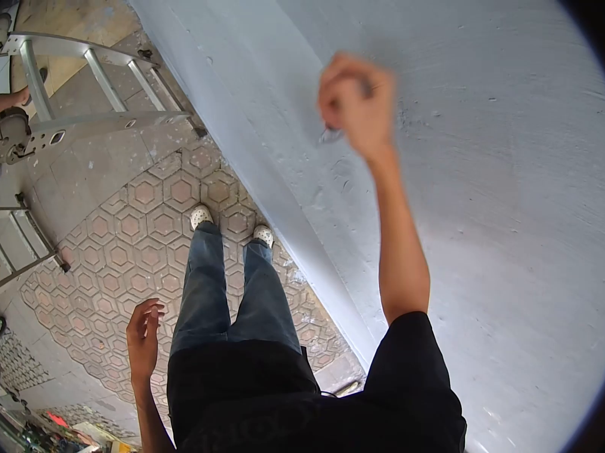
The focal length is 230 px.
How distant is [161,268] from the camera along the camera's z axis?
109.8 cm

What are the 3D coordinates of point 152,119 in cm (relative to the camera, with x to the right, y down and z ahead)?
(-50.5, -37.4, 61.1)

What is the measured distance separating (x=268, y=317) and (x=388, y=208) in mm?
475

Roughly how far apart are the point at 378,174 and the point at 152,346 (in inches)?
16.18

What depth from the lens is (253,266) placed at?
36.55 inches

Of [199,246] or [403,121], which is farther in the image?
[199,246]

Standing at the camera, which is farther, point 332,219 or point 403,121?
point 332,219

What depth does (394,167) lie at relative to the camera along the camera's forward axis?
0.228 meters

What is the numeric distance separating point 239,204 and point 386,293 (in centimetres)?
99.7

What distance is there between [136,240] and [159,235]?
5.41 inches

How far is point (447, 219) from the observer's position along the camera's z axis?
30.7cm

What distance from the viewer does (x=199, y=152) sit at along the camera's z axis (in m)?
1.021

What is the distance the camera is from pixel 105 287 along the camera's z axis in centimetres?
96.6

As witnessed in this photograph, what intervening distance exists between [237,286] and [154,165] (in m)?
0.820

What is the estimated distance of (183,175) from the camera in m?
1.035

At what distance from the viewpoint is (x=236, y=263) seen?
1.251m

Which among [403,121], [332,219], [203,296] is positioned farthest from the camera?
[203,296]

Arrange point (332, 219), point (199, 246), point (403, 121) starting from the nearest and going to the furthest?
1. point (403, 121)
2. point (332, 219)
3. point (199, 246)

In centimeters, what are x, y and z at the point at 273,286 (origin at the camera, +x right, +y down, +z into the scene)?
(-9.4, 19.9, 74.6)

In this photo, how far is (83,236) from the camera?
86.2cm

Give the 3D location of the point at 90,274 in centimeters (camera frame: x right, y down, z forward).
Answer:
(-123.9, 28.9, 91.7)

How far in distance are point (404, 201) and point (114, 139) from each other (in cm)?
124.3
